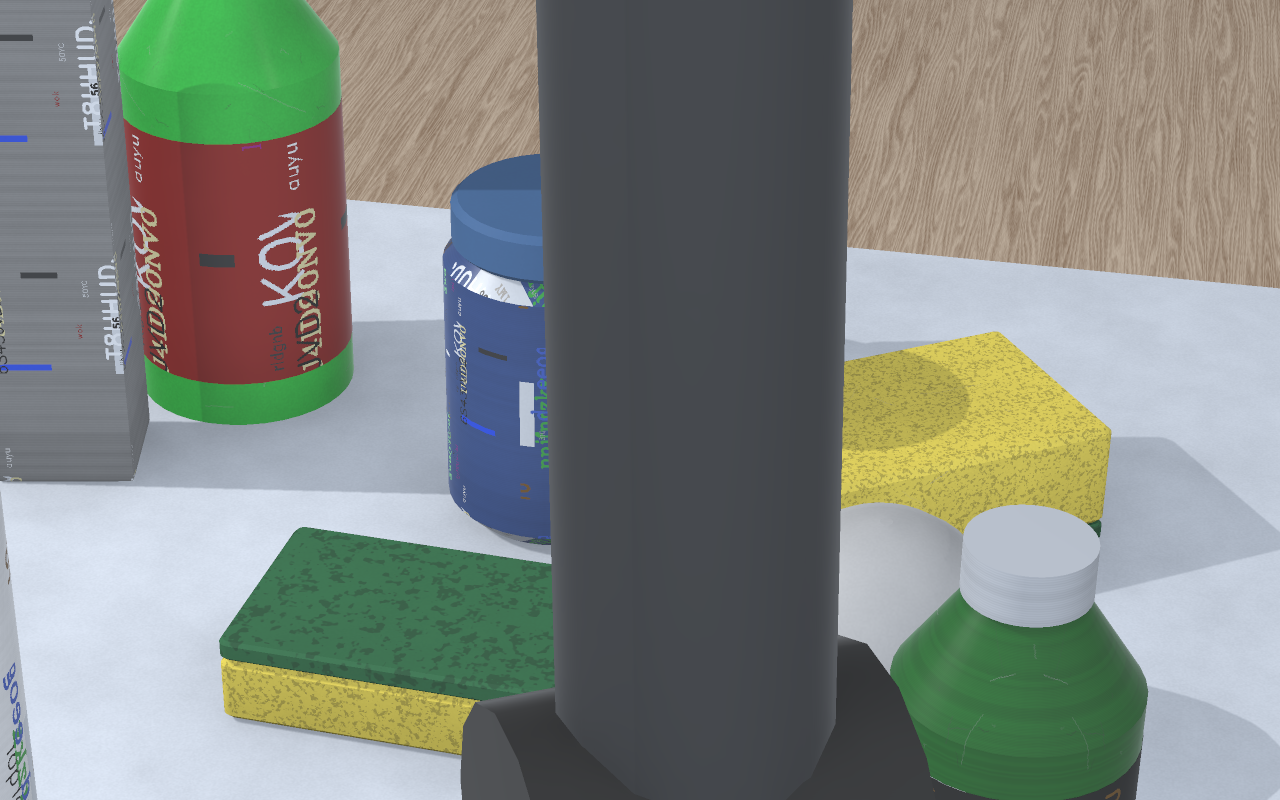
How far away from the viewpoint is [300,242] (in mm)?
877

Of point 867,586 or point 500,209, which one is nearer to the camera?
point 867,586

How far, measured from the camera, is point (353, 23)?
2.860 meters

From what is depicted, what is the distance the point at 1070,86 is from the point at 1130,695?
7.125 feet

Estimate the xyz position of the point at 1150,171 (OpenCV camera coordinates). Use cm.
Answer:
(47.0, -21.0, 256.3)

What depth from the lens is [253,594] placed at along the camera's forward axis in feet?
2.516

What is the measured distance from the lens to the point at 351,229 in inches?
40.41

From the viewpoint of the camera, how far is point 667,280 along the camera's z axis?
1.300ft

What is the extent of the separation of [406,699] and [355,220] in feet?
1.085

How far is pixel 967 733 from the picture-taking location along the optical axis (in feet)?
2.001

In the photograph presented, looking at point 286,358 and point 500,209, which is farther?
point 286,358

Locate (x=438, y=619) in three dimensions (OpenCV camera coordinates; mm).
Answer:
(-55, 60, 757)

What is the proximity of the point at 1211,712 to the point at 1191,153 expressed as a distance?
189.3cm

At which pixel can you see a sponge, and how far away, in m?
(386, 638), 0.749 m

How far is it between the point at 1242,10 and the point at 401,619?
231.8 centimetres

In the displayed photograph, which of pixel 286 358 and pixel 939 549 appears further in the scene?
pixel 286 358

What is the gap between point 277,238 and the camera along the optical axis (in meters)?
0.871

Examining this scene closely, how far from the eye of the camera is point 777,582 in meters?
0.421
